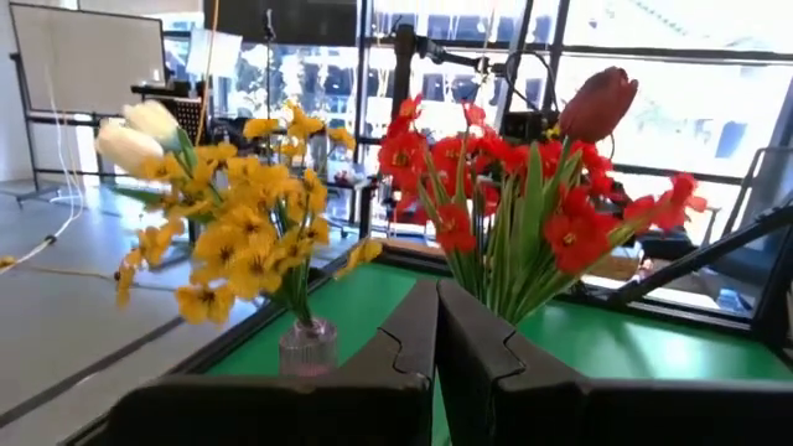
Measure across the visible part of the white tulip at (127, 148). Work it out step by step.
True size ≈ 3.0 cm
Endpoints: (119, 166), (136, 132)
Size in the image = √((136 - 119)² + (166 - 132)²) = 38 px
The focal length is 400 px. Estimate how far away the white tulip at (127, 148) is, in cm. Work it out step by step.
Distance from the camera = focal length · true size / size in the image = 400 · 3.0 / 38 = 31.6 cm
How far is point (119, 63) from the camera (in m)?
3.340
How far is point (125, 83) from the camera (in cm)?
337.5
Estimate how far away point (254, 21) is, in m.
3.557
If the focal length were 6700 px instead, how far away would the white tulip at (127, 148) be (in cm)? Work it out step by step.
Distance from the camera = focal length · true size / size in the image = 6700 · 3.0 / 38 = 528.9 cm
